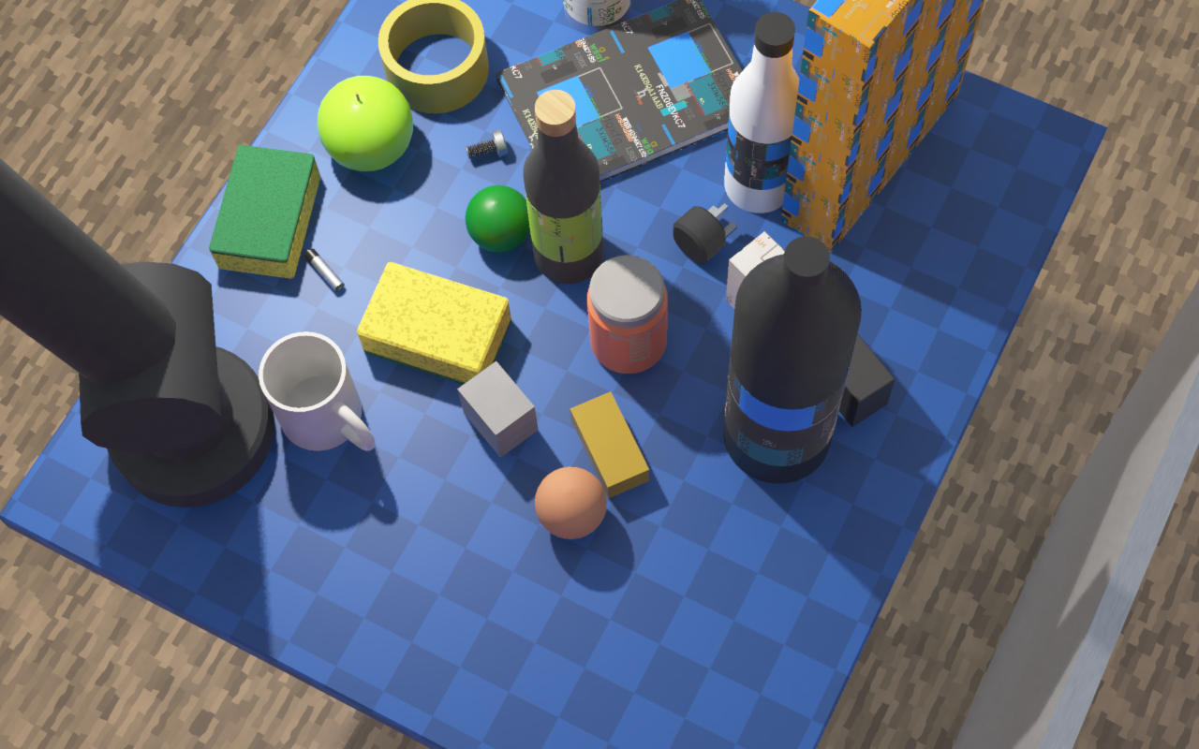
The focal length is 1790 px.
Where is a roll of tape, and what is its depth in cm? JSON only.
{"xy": [425, 23], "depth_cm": 160.8}
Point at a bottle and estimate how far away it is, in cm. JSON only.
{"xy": [789, 361], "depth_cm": 122.6}
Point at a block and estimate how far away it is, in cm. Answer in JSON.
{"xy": [610, 445], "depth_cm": 143.0}
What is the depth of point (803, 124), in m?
1.385
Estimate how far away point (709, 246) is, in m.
1.490
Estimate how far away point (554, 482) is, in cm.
139.0
